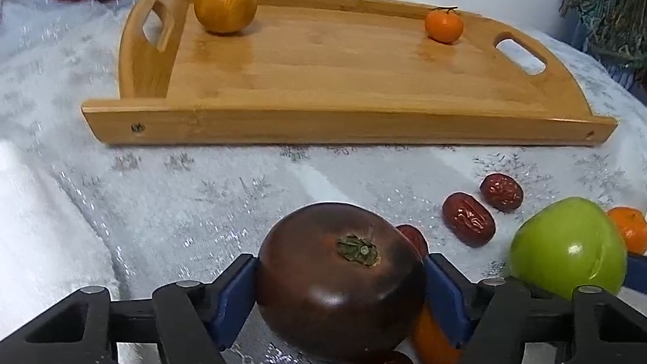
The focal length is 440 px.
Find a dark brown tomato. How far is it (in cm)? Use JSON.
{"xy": [339, 279], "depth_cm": 12.9}
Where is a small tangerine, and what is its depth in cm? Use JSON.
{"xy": [443, 24], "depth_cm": 41.3}
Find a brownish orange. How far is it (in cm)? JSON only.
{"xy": [224, 6], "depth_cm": 32.4}
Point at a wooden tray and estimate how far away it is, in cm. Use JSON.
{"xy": [346, 74], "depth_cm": 32.0}
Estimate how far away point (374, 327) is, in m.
0.13
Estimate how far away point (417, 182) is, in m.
0.25
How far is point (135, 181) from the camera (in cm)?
20.6
